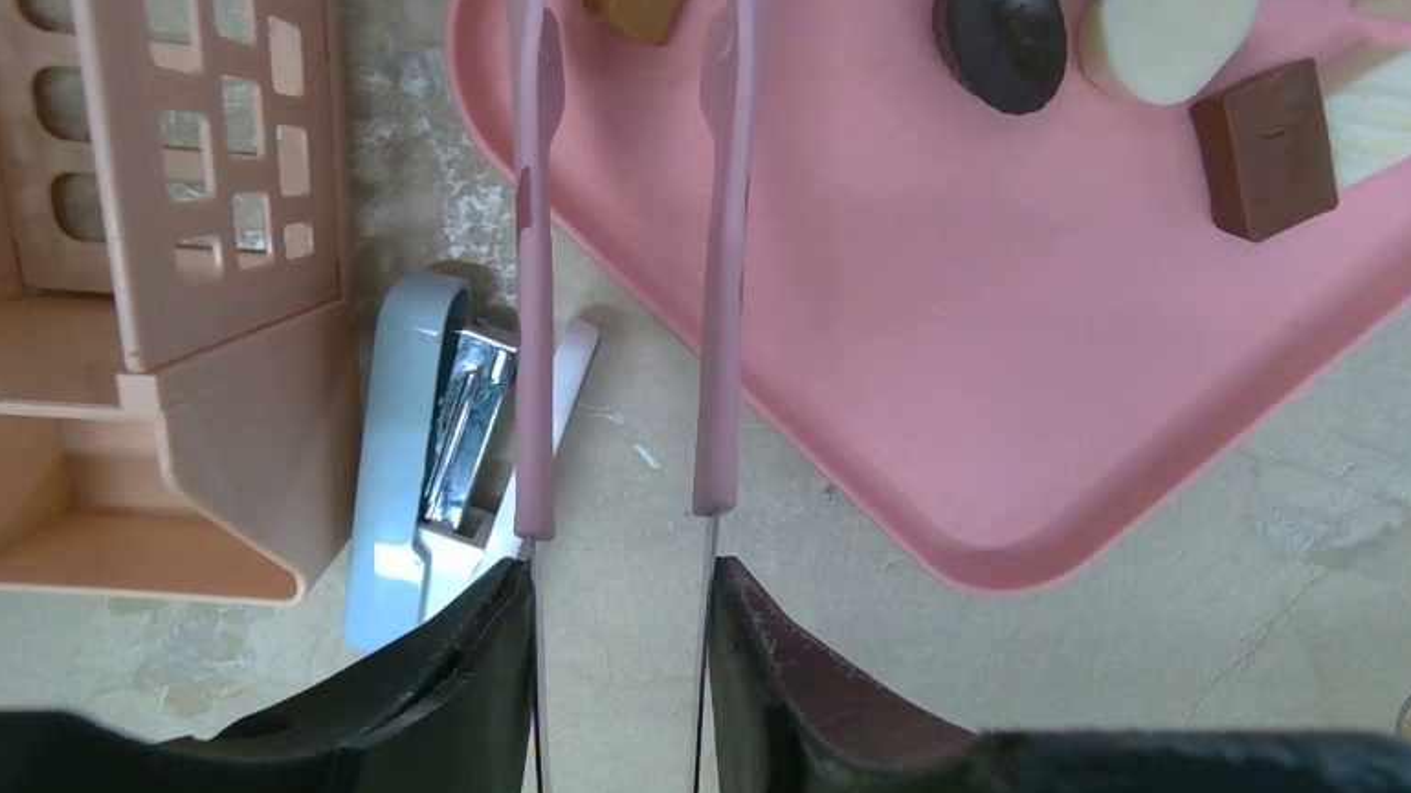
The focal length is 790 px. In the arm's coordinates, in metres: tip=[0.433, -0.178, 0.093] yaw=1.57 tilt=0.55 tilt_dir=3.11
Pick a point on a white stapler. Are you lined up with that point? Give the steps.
White stapler: at (426, 452)
Going straight down, the gripper lands at: (631, 455)
Error right in the picture ≈ -0.050 m
Error up in the picture ≈ 0.008 m
Picture right, in the arm's axes = (cos(yaw), sin(yaw)) = (cos(1.57), sin(1.57)) = (0.001, 1.000)
Picture up, in the arm's axes = (-sin(yaw), cos(yaw)) = (-1.000, 0.001)
Move = error right × picture right + error up × picture up = -0.050 × (0.001, 1.000) + 0.008 × (-1.000, 0.001) = (-0.008, -0.050) m
Goal = tip + move = (0.433, -0.178) + (-0.008, -0.050) = (0.425, -0.228) m
Distance to move = √((-0.008)² + (-0.050)²) = 0.051 m
Lined up (within 0.02 m)? 0.051 ≥ 0.02, so no
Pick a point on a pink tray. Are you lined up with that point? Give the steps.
Pink tray: at (977, 360)
Going straight down, the gripper lands at: (631, 455)
Error right in the picture ≈ 0.093 m
Error up in the picture ≈ 0.027 m
Picture right, in the arm's axes = (cos(yaw), sin(yaw)) = (cos(1.57), sin(1.57)) = (0.001, 1.000)
Picture up, in the arm's axes = (-sin(yaw), cos(yaw)) = (-1.000, 0.001)
Move = error right × picture right + error up × picture up = 0.093 × (0.001, 1.000) + 0.027 × (-1.000, 0.001) = (-0.027, 0.093) m
Goal = tip + move = (0.433, -0.178) + (-0.027, 0.093) = (0.406, -0.085) m
Distance to move = √((-0.027)² + 0.093²) = 0.097 m
Lined up (within 0.02 m)? 0.097 ≥ 0.02, so no
